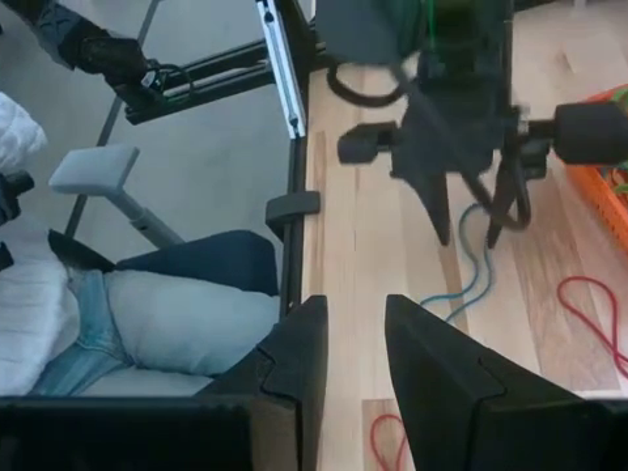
Let me know the depth of the spot at 342,209.
Approximately 427 millimetres.
Q: distance between the spot at 11,437 and the spot at 376,407?
Approximately 321 millimetres.
distance from camera to the spot at 236,360?
Approximately 653 millimetres.
Compute the depth of the spot at 11,437 in camera coordinates.
Approximately 36 millimetres.
How far away from the viewer does the spot at 66,298 sit?
Approximately 655 millimetres.
Tell me how far it is between the spot at 342,209 and the spot at 46,233.
Approximately 548 millimetres.
Which one's further back, the spot at 87,442 or the spot at 46,233?
The spot at 46,233.
